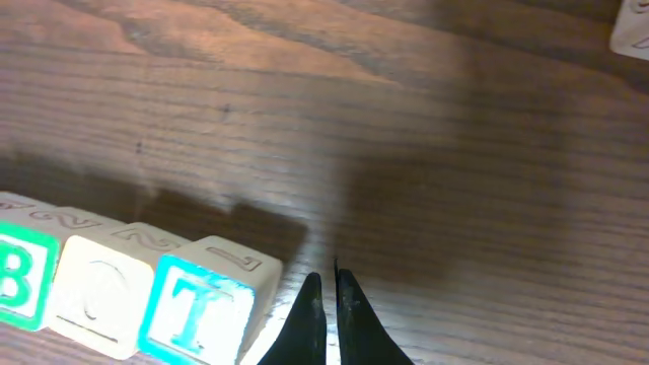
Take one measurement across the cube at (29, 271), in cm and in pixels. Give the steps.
True size ≈ 3.1 cm
Edges: (29, 229), (29, 330)
Apparent size = 330 - 229 = 101 px
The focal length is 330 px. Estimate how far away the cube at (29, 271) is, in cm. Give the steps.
Depth = focal length * true size / apparent size = 330 * 3.1 / 101 = 10.1 cm
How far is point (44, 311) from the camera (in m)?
0.10
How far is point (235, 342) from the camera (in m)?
0.09
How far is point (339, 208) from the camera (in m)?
0.12
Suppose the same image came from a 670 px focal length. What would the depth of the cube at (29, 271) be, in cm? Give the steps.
Depth = focal length * true size / apparent size = 670 * 3.1 / 101 = 20.6 cm
